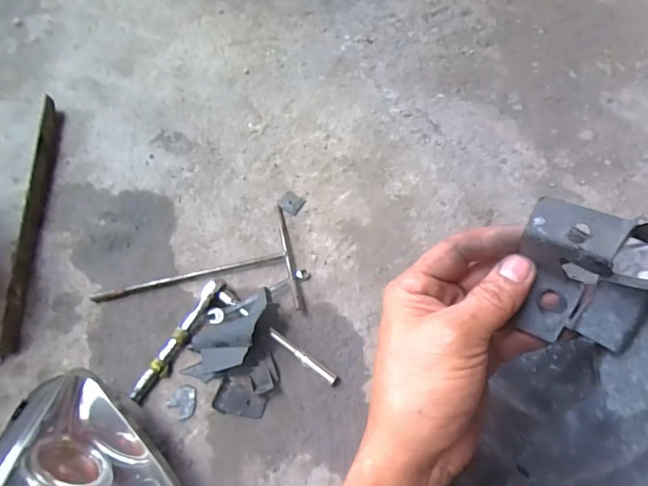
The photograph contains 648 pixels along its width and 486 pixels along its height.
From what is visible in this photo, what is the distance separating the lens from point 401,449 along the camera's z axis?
0.219 m

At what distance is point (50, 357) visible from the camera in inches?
25.04

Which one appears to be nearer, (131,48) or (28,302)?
(28,302)

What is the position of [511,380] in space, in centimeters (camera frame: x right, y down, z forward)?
(13.9, 10.2, 33.7)

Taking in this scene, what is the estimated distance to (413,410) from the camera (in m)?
0.219

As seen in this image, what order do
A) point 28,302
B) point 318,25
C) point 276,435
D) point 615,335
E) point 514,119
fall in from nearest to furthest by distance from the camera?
point 615,335 → point 276,435 → point 28,302 → point 514,119 → point 318,25

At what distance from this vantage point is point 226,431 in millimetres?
586

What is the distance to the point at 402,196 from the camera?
727 mm

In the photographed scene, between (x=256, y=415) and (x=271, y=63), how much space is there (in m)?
0.623

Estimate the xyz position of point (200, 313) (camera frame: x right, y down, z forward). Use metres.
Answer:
(-0.174, 0.100, 0.639)

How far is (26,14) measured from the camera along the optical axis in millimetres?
956

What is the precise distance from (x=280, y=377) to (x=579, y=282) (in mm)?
442

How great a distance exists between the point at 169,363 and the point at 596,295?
21.39 inches

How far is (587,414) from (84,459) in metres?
0.495

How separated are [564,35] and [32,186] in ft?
3.232

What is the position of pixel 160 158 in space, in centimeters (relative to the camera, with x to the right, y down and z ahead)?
(-28.2, -14.7, 77.6)

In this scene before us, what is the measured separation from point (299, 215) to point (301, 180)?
0.068 meters

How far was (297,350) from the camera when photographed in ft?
2.020

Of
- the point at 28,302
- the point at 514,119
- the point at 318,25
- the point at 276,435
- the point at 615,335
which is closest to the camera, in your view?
the point at 615,335

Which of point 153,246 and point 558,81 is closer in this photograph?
point 153,246

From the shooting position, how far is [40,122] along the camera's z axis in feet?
2.572

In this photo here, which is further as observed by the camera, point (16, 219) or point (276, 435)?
point (16, 219)

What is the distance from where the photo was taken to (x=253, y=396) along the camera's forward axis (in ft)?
1.948
